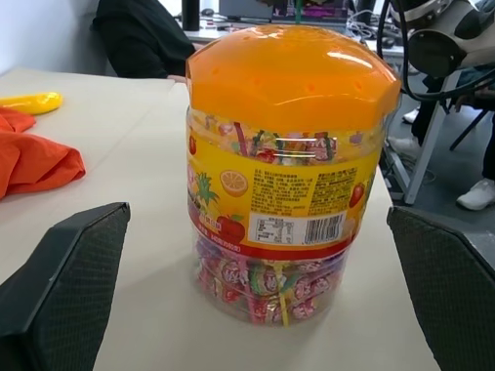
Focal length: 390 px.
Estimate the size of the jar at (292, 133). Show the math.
Physical span: about 19.8 cm
Endpoints: (289, 323), (294, 26)
Span in pixels = sqrt((294 - 289)^2 + (323 - 26)^2) = 297 px
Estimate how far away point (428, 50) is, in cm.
42.9
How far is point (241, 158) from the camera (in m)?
0.21
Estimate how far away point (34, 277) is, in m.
0.06
